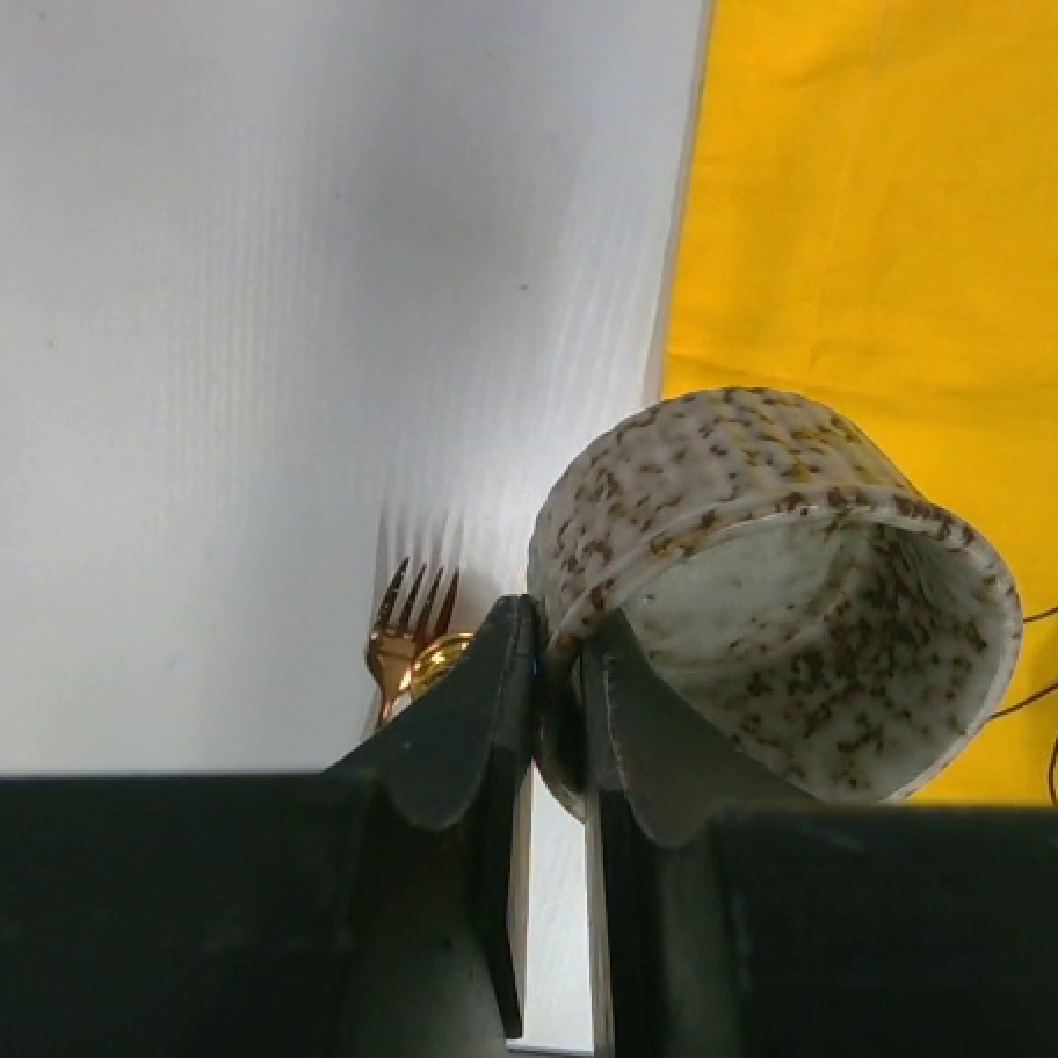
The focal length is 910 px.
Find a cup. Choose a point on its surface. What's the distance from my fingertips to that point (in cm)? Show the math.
Where the fingertips would meet: pixel (558, 619), depth ≈ 14.9 cm
Cup: pixel (831, 616), depth ≈ 16.4 cm
Forward = object depth - fingertip depth = 16.4 - 14.9 = 1.5 cm
Right of the fingertips ≈ 5.0 cm
Down from the fingertips ≈ 0.1 cm
Straight-line distance = sqrt(forward^2 + right^2 + down^2) = sqrt(1.5^2 + 5.0^2 + 0.1^2) = 5.2 cm
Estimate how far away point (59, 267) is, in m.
0.26
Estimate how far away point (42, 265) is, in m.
0.26
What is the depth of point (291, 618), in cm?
29.7
